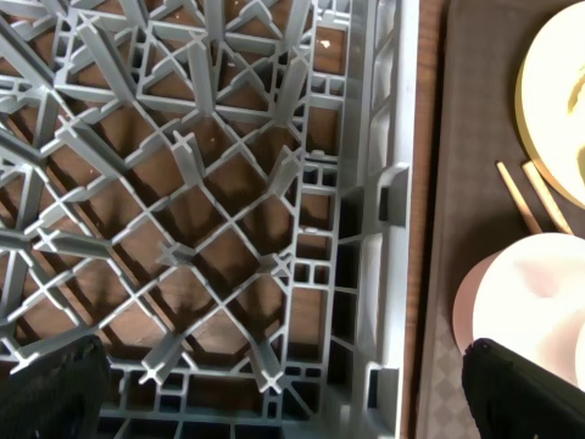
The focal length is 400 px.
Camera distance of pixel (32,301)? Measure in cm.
roughly 23.6 centimeters
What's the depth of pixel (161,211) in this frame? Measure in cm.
roughly 26.8 centimeters
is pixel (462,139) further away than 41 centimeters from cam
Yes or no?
no
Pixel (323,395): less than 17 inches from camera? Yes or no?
yes
